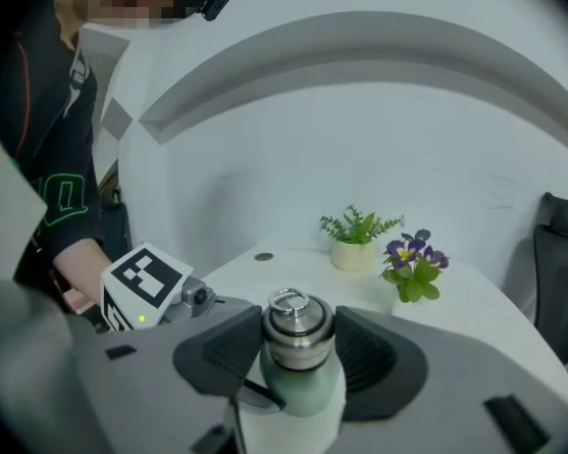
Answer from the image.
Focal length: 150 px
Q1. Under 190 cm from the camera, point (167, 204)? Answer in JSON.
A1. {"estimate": true}

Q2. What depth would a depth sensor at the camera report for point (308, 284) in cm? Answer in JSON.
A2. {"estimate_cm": 36.2}

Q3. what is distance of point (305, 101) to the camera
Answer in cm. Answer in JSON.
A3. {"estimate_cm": 43.3}

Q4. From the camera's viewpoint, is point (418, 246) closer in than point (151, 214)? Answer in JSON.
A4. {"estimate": true}

